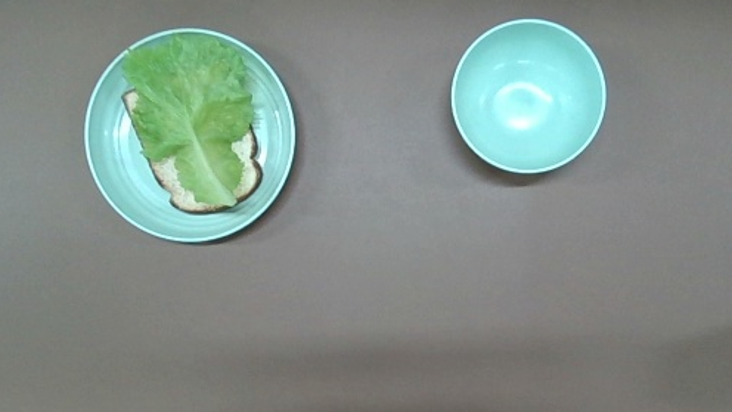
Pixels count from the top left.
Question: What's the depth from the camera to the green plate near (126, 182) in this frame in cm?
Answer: 55 cm

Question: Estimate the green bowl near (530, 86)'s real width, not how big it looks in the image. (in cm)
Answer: 13 cm

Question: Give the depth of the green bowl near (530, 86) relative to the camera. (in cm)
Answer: 53 cm

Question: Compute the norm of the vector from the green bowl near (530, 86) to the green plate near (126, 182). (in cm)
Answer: 39 cm

